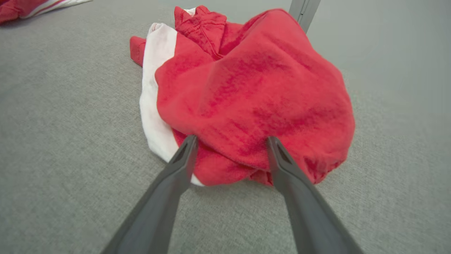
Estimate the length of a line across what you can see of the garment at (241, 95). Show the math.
True size: about 16.0 cm
Edges: (141, 96), (347, 94)
Size in pixels = sqrt((347 - 141)^2 + (96 - 94)^2) = 206 px
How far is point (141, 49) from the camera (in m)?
0.194
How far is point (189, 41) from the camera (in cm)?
21.0
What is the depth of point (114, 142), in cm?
14.1
